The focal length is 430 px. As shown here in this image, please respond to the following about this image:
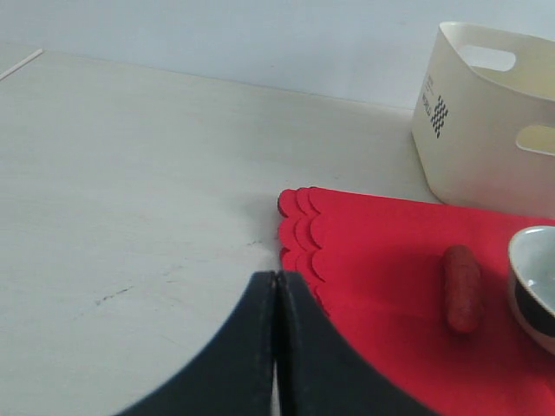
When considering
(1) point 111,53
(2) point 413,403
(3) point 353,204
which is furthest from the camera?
(1) point 111,53

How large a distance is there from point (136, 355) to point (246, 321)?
22.2cm

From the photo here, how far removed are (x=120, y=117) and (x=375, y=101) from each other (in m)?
0.372

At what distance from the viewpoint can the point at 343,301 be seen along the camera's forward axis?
0.322 metres

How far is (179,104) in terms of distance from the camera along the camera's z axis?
1.868ft

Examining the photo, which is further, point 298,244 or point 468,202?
point 468,202

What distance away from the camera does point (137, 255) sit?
34.5 cm

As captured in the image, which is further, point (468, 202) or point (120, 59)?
point (120, 59)

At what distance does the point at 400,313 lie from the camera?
0.321 meters

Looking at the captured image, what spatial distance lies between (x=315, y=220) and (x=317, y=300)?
0.286ft

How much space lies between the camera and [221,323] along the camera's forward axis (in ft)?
0.997

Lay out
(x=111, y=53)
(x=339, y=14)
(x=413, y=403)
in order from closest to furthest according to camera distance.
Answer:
(x=413, y=403) → (x=339, y=14) → (x=111, y=53)

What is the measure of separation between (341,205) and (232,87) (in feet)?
1.032

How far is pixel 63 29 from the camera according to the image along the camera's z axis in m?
0.627

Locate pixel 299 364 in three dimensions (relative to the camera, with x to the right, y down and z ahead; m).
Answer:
(0.004, 0.030, 0.073)

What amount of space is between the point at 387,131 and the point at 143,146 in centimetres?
32.3

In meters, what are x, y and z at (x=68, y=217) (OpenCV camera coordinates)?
(-0.177, 0.025, 0.369)

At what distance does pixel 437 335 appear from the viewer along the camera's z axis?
309 millimetres

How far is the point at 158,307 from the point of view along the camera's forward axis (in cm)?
30.9

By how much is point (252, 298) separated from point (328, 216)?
0.303 meters

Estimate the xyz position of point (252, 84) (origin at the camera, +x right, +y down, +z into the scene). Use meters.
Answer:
(-0.035, -0.160, 0.655)

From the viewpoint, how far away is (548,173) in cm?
40.5

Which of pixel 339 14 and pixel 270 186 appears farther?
pixel 339 14
